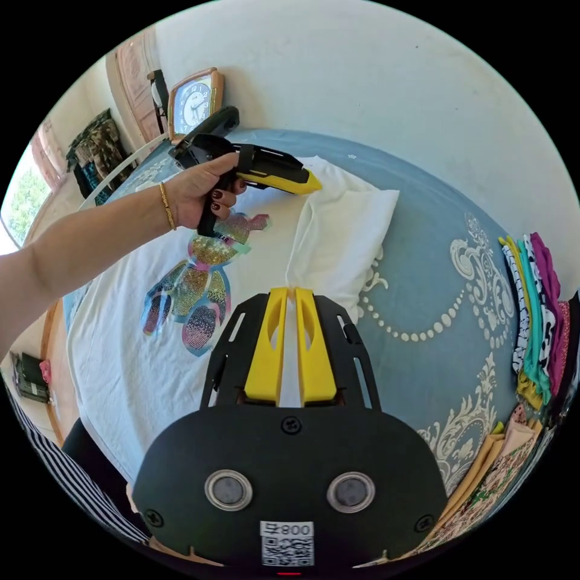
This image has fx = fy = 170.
<question>What distance separates the point at x=309, y=156 from the camera?</question>
<answer>14.6 in</answer>
<question>The point at x=227, y=426 nearer to the lens than the point at x=415, y=363?</question>
<answer>yes</answer>
<question>what depth is the point at x=307, y=229 at</question>
<answer>10.1 in</answer>
<question>Tell me the distance from the viewpoint to the point at x=282, y=193.</question>
<answer>12.0 in</answer>
<question>need distance the point at x=415, y=363 to the point at x=227, y=426</question>
<answer>9.3 in</answer>
<question>Estimate the real-world distance between the point at x=309, y=156 and the point at x=350, y=231.</question>
<answer>11.7 in</answer>
